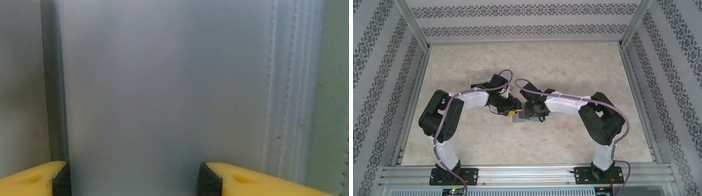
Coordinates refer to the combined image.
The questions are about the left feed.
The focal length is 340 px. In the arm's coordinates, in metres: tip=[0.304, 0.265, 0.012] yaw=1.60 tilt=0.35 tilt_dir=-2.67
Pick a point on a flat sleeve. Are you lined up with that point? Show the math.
Flat sleeve: at (154, 89)
Going straight down, the gripper lands at: (139, 177)
Error right in the picture ≈ 0.005 m
Error up in the picture ≈ 0.027 m
Picture right, in the arm's axes = (cos(yaw), sin(yaw)) = (cos(1.60), sin(1.60)) = (-0.029, 1.000)
Picture up, in the arm's axes = (-sin(yaw), cos(yaw)) = (-1.000, -0.029)
Move = error right × picture right + error up × picture up = 0.005 × (-0.029, 1.000) + 0.027 × (-1.000, -0.029) = (-0.027, 0.004) m
Target = tip + move = (0.304, 0.265) + (-0.027, 0.004) = (0.277, 0.269) m
Distance to move = √((-0.027)² + 0.004²) = 0.027 m
Lined up (within 0.02 m)? 0.027 ≥ 0.02, so no
